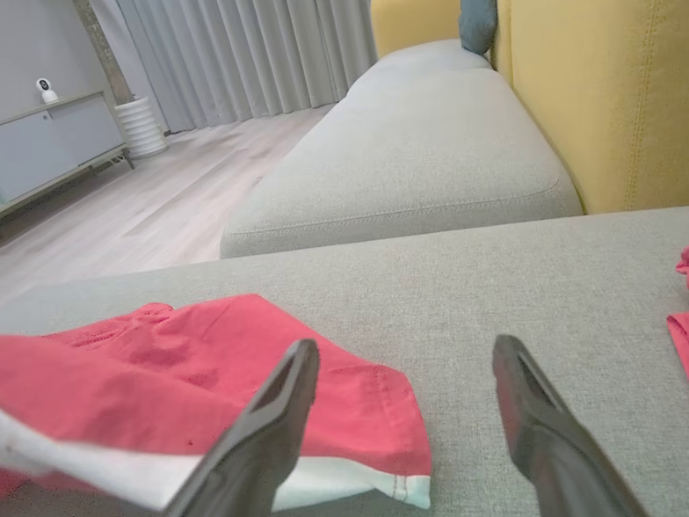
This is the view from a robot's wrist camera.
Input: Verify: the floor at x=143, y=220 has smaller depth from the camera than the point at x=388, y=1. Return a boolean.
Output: true
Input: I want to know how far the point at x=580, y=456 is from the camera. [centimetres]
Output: 6.3 centimetres
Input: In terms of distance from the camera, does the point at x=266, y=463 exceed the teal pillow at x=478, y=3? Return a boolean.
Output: false
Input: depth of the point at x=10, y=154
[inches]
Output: 92.0 inches
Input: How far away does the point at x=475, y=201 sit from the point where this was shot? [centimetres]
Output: 58.9 centimetres
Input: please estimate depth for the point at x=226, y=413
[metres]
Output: 0.197 metres
